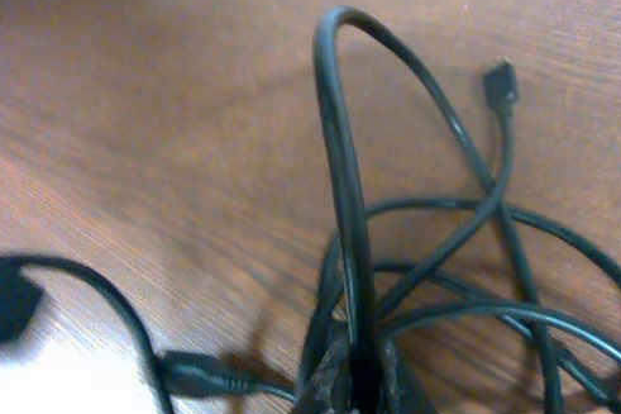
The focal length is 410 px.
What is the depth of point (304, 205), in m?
0.220
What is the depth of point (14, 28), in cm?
39.7
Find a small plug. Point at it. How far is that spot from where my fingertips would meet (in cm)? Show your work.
Where the fingertips would meet: at (369, 362), depth ≈ 9.5 cm
Small plug: at (498, 77), depth ≈ 22.7 cm
Forward = object depth − fingertip depth = 22.7 − 9.5 = 13.2 cm
Right of the fingertips ≈ 7.1 cm
Down from the fingertips ≈ -10.9 cm
Straight-line distance = √(forward² + right² + down²) = √(13.2² + 7.1² + (-10.9)²) = 18.5 cm
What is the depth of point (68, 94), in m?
0.322
